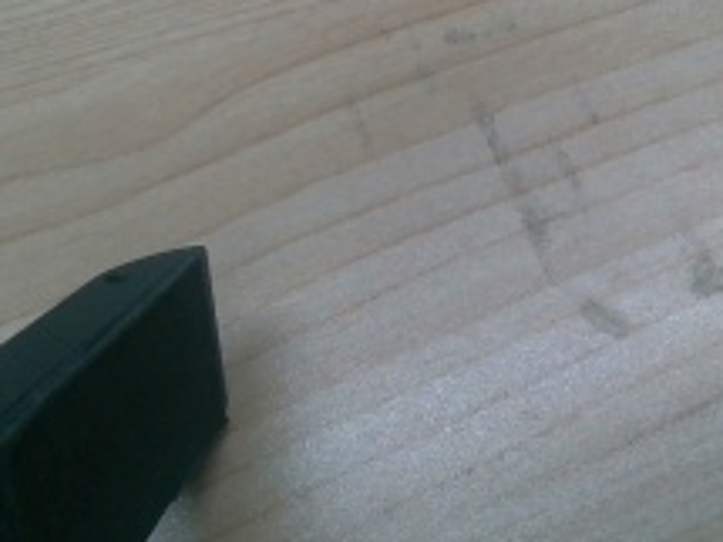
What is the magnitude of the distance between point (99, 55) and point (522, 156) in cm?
7.9

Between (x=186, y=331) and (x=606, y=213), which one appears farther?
(x=606, y=213)

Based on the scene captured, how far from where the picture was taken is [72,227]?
0.420 ft

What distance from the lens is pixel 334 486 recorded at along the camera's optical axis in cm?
10.5

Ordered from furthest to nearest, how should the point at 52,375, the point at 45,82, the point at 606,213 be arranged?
the point at 45,82
the point at 606,213
the point at 52,375

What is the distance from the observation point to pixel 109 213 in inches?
5.03

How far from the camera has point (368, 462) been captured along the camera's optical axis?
0.347 ft

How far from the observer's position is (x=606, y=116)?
0.390 ft

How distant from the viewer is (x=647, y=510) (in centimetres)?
9.6

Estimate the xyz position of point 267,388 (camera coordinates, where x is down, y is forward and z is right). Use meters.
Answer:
(0.017, 0.112, -0.013)

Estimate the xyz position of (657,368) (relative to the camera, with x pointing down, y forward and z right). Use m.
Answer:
(0.015, 0.103, 0.044)

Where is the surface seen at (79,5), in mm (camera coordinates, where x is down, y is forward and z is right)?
(-50, 145, -52)

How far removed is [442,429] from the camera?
105mm

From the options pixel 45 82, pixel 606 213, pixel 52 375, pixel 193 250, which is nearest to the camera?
pixel 52 375

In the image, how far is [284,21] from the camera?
0.448ft

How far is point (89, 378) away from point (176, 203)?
0.061 meters

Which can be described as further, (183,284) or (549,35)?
(549,35)

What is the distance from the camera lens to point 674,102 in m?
0.117

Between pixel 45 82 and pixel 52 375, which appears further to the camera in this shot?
pixel 45 82

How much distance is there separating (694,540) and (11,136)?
127 millimetres

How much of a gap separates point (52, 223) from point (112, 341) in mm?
64

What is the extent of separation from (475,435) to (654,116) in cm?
6.1
